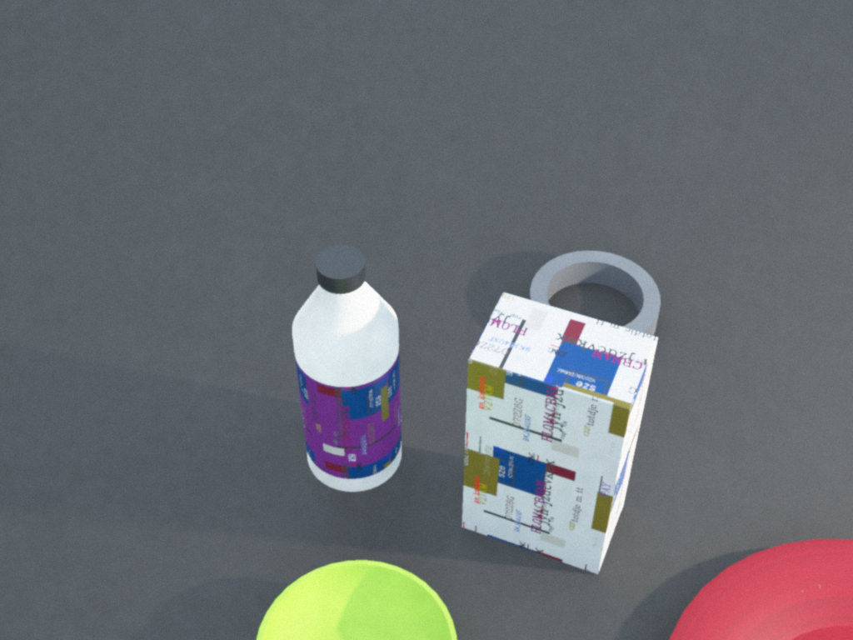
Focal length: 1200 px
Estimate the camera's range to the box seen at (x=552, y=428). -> Approximately 70.6 cm.
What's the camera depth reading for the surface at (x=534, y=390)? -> Approximately 68.8 cm.
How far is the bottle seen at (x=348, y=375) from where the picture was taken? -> Approximately 74.9 cm.
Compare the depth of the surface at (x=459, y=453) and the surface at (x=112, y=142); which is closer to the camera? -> The surface at (x=459, y=453).
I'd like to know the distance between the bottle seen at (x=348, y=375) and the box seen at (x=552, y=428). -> Approximately 13.4 cm.
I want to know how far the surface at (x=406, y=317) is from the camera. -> Approximately 95.6 cm.
